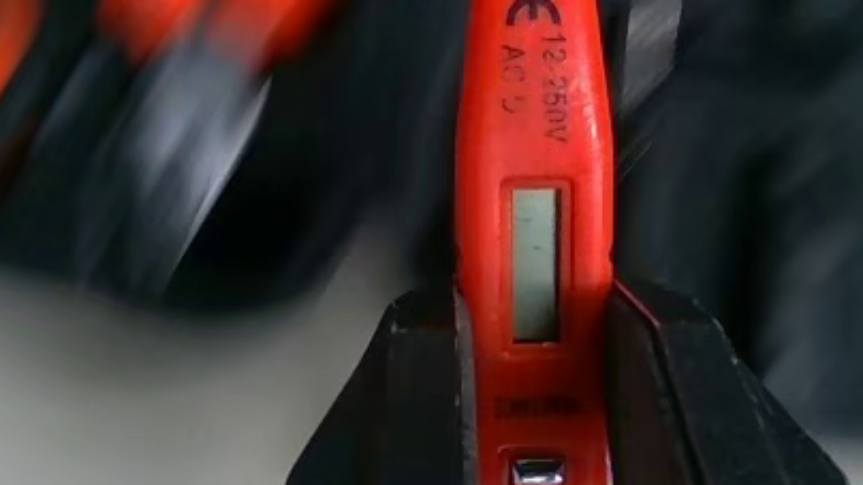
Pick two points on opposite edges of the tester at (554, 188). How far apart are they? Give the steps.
True size ≈ 1.6 cm
Edges: (458, 188), (612, 188)
Size in pixels = 612 − 458 = 154 px
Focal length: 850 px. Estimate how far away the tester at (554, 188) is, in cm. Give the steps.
Distance from the camera = focal length × true size ÷ size in pixels = 850 × 1.6 ÷ 154 = 8.8 cm
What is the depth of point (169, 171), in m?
0.153
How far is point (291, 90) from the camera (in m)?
0.158
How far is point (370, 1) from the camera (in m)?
0.159
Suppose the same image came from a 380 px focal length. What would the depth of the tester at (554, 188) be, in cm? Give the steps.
Distance from the camera = focal length × true size ÷ size in pixels = 380 × 1.6 ÷ 154 = 3.9 cm
